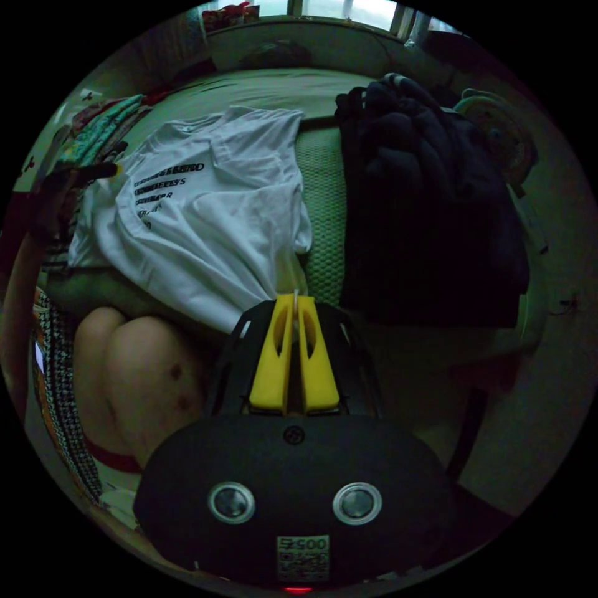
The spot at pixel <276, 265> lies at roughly 6.0 in from the camera.
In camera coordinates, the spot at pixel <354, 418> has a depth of 1.9 in.
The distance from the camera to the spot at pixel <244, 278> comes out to 5.8 in.
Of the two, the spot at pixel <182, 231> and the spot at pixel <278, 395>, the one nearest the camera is the spot at pixel <278, 395>.
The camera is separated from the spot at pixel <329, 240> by 6.7 in.
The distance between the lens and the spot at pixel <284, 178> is 6.9 in.
